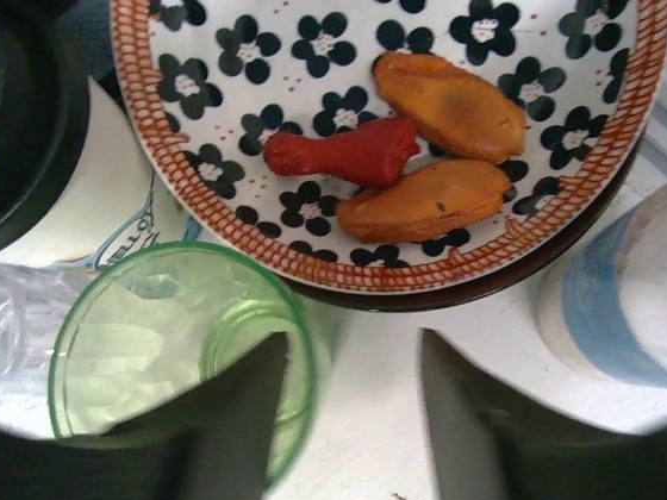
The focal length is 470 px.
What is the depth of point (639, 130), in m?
0.158
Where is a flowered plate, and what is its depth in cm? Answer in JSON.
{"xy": [222, 74], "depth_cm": 19.5}
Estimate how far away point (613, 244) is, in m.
0.125
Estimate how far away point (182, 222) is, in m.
0.220
